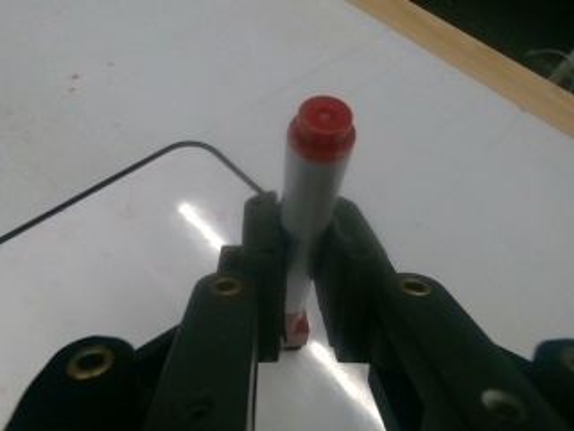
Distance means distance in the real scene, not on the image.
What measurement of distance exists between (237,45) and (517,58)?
152.4 centimetres

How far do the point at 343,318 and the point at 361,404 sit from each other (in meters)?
0.087

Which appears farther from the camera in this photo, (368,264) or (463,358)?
(368,264)

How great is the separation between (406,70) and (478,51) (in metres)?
0.115

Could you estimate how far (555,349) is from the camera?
0.206 feet

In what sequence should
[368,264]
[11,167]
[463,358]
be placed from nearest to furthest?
1. [463,358]
2. [368,264]
3. [11,167]

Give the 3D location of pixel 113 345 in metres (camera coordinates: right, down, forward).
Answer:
(-0.028, 0.021, 0.061)

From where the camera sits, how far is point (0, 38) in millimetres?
232

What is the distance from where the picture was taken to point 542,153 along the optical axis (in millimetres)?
265

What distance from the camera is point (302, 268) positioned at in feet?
0.321

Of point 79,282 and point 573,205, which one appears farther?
point 573,205

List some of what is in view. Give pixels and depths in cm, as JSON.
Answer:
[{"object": "red marker", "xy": [313, 189], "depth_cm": 8.0}]

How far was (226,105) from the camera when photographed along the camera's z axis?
0.236 m

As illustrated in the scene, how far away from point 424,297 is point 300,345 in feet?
0.310

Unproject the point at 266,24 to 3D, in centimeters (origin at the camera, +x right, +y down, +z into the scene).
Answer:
(-1.6, -14.5, 29.4)

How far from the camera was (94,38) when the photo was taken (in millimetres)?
248

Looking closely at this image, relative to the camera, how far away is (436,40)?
352 mm

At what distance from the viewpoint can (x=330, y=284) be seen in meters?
0.087
